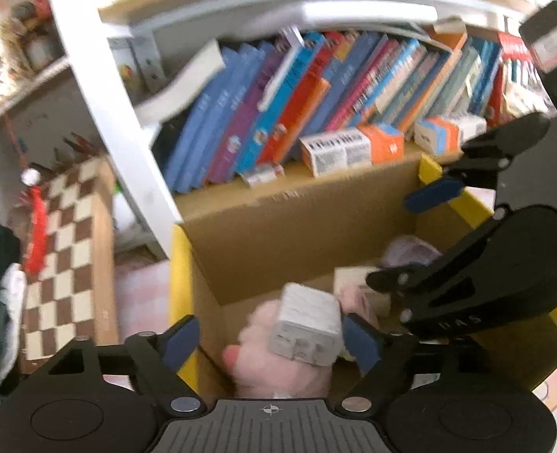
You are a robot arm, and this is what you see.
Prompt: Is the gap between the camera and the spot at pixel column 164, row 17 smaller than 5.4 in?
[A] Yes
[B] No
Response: B

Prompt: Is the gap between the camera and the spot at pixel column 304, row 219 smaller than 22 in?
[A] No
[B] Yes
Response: B

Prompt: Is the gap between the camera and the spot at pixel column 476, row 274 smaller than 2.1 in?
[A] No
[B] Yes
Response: A

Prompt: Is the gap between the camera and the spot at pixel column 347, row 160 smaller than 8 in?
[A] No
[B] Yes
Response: A

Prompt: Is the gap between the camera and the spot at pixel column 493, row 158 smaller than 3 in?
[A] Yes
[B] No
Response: B

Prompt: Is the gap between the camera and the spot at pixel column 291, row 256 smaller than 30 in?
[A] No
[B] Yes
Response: B

